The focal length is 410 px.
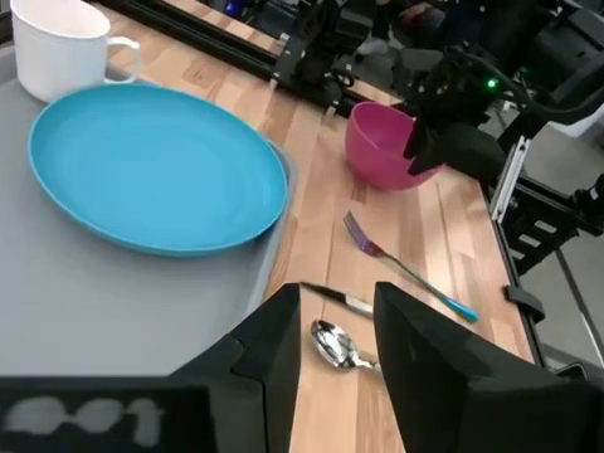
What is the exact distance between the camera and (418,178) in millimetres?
551

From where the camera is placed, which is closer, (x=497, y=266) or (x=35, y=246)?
(x=35, y=246)

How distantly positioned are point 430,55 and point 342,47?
24.1 cm

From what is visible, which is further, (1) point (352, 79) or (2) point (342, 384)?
(1) point (352, 79)

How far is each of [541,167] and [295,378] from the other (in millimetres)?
3803

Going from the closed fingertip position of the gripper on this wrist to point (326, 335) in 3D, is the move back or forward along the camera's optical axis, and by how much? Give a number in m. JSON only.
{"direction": "forward", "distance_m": 0.259}

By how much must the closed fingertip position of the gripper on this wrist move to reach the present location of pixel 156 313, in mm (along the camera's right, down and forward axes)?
(-129, 51, 222)

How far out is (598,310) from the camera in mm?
2272

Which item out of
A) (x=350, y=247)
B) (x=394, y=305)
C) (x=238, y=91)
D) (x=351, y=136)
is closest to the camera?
(x=394, y=305)

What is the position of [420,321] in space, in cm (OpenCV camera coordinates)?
(2.4, 1.9, 8.1)

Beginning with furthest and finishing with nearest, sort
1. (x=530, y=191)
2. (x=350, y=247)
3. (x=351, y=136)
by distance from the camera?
(x=530, y=191)
(x=351, y=136)
(x=350, y=247)

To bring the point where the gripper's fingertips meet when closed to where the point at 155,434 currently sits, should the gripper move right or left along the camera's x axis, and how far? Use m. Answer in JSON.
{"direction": "left", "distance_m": 0.024}

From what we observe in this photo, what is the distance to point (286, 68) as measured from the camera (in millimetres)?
700

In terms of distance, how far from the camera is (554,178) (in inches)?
127.41

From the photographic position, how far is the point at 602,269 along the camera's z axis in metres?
2.621

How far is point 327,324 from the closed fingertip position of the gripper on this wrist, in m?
0.277

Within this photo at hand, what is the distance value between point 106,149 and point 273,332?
16.28 inches

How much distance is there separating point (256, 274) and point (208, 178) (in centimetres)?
14.3

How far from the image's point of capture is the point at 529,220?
2.607ft

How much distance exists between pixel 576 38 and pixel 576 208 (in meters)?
0.574

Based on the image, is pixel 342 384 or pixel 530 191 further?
pixel 530 191

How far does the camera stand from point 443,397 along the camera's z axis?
0.066 m

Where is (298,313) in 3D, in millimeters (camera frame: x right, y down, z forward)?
(-1, 19, 91)

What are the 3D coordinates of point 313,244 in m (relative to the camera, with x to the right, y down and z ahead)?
(0.014, 0.021, 0.468)

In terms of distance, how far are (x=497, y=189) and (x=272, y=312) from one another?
2.348ft

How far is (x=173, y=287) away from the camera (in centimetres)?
35.5

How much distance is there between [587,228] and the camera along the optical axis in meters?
0.796
